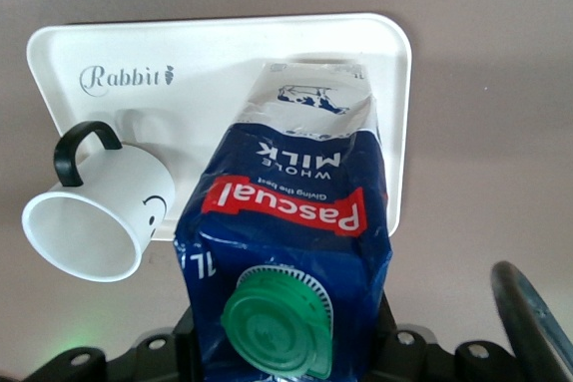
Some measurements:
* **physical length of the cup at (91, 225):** 0.119 metres.
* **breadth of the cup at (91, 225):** 0.081 metres.
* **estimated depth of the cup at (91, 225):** 0.348 metres.
